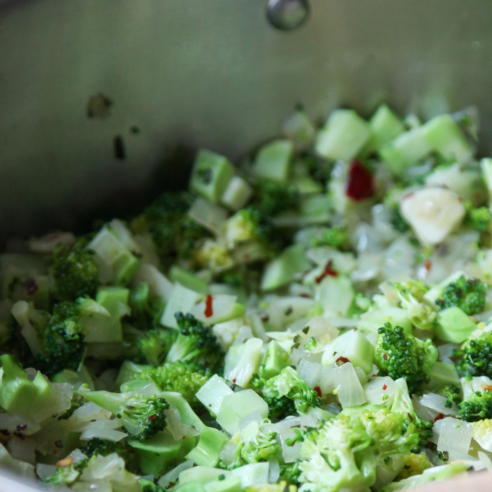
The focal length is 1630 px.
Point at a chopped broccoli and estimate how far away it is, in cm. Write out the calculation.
Pixel: (359, 448)
Edges: (304, 489), (412, 410)
Size in the image = √((412 − 304)² + (489 − 410)²) = 134 px
True size ≈ 3.8 cm
Distance = focal length × true size / size in the image = 1630 × 3.8 / 134 = 46.2 cm
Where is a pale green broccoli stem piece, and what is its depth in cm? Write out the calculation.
Pixel: (426, 145)
Edges: (381, 156), (464, 135)
Size in the image = √((464 − 381)² + (156 − 135)²) = 86 px
True size ≈ 3.0 cm
Distance = focal length × true size / size in the image = 1630 × 3.0 / 86 = 56.9 cm
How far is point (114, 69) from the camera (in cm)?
53.3
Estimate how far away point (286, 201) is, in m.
0.566
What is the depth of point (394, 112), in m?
0.580
